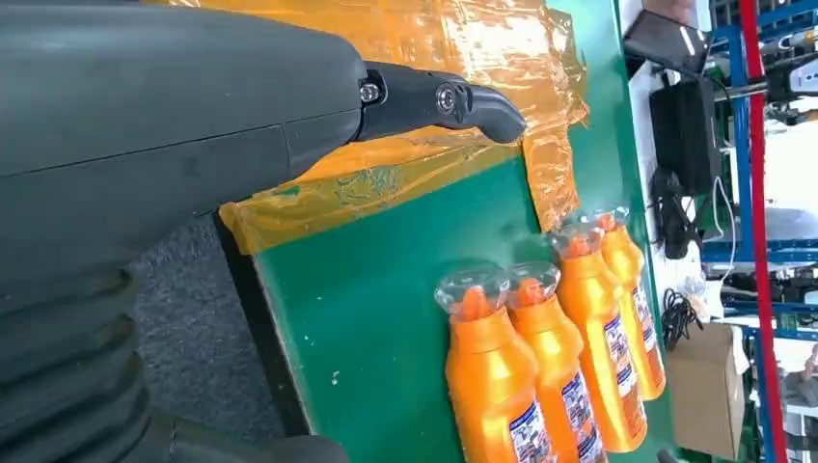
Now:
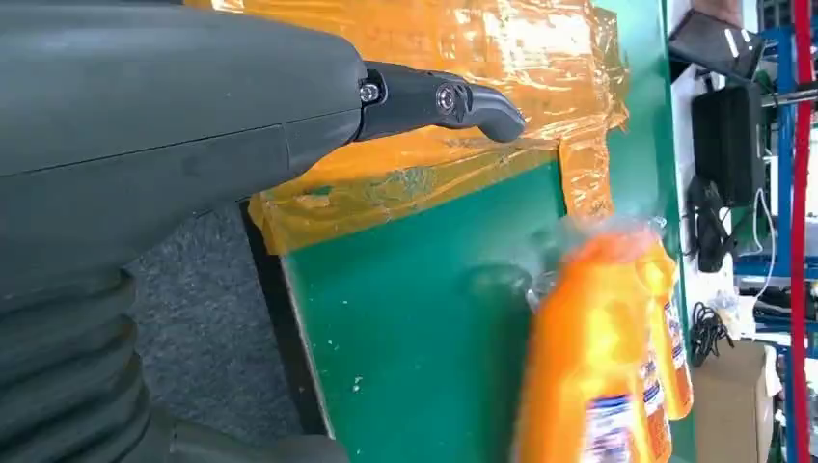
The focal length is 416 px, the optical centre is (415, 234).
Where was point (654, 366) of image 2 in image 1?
[625, 348]
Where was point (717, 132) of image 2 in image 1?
[675, 125]
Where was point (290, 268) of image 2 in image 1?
[264, 268]
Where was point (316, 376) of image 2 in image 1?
[294, 372]
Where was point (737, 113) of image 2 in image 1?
[692, 106]
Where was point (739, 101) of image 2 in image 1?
[693, 95]
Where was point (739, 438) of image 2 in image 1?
[712, 415]
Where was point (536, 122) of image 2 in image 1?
hidden
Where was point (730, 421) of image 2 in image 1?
[703, 399]
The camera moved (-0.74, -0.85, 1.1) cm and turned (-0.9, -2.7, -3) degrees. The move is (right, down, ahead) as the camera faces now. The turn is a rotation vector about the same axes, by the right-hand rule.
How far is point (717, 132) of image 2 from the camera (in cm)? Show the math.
Same point in image 1: (675, 125)
Lens distortion: small
With the camera's turn undone = (675, 125) rotated by (0.9, 2.7, 3) degrees = (710, 129)
Parallax in x = 710 − 717 = -7 px, too small to triangulate
Depth by eye ≈ 83.2 cm
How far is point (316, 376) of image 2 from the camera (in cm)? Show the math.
Same point in image 1: (294, 372)
Lens distortion: small
With the camera's turn undone = (294, 372) rotated by (0.9, 2.7, 3) degrees = (309, 357)
Parallax in y = 357 − 376 = -19 px
Pixels from centre = 357 − 234 = 123 px
Depth = (focal length × move down − pixels from centre × move ahead) ÷ parallax = (416 × (-0.85) − 123 × 1.1) ÷ (-19) = (-353.6 − 135.3) ÷ (-19) = -488.9 ÷ (-19) = 25.7 cm
